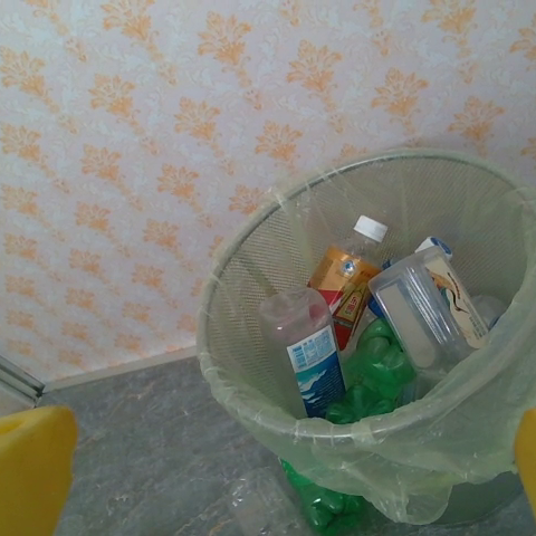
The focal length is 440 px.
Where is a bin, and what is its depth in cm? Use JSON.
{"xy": [427, 457], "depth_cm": 21.8}
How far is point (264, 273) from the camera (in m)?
0.424
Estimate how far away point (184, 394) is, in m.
0.697
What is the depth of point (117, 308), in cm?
73.6
